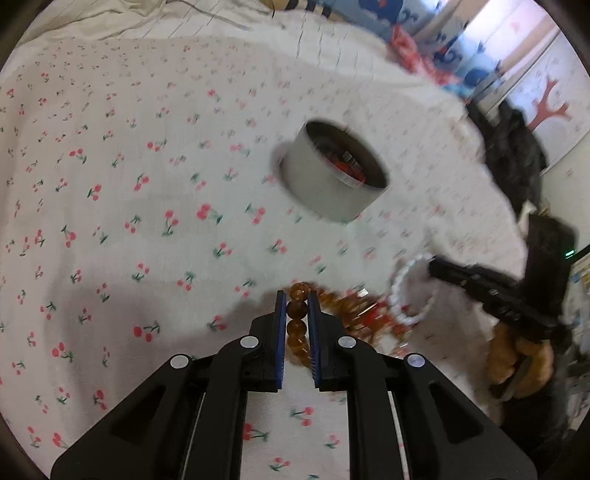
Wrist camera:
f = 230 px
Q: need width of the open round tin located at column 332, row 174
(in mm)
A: 89 mm
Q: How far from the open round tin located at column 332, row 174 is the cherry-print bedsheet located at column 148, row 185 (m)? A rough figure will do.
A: 0.14 m
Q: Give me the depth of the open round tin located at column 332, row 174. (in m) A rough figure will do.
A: 0.17 m
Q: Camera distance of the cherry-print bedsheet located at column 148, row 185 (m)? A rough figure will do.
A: 0.14 m
